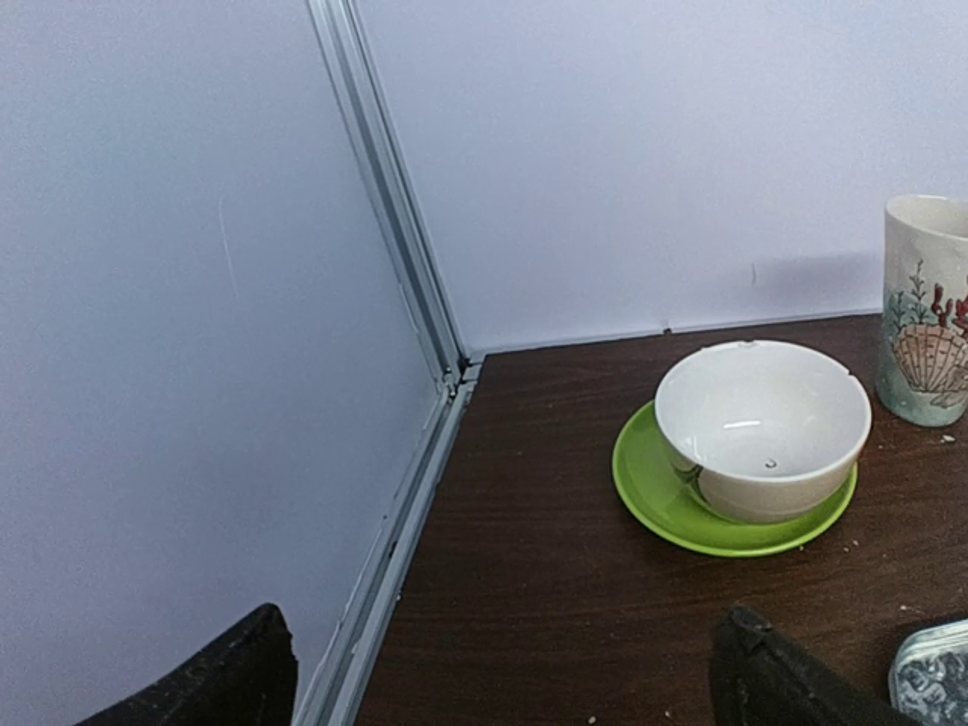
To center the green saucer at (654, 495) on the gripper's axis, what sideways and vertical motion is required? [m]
0.088 meters right, then 0.089 meters down
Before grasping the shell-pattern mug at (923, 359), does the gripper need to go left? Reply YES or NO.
NO
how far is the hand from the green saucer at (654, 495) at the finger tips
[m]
~0.205 meters
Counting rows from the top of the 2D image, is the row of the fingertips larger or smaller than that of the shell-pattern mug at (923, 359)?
larger
